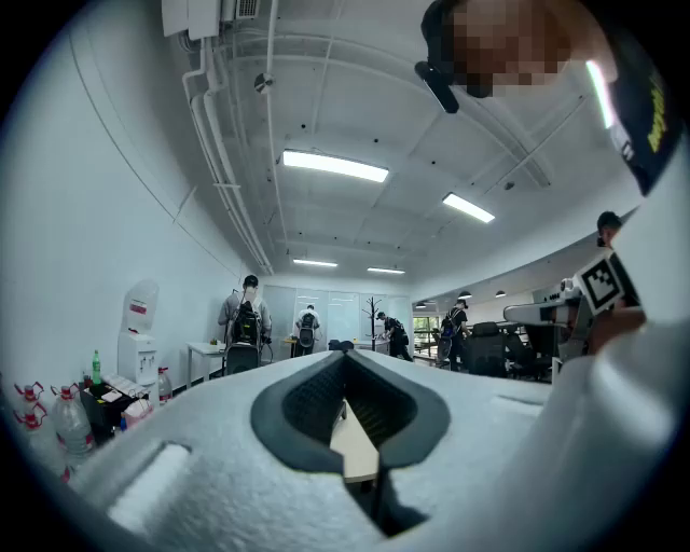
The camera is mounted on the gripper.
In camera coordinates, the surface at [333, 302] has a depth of 558 centimeters.
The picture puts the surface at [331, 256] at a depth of 587 centimeters.
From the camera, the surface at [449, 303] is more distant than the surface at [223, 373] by 332 centimeters.
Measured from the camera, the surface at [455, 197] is 199 centimeters away.
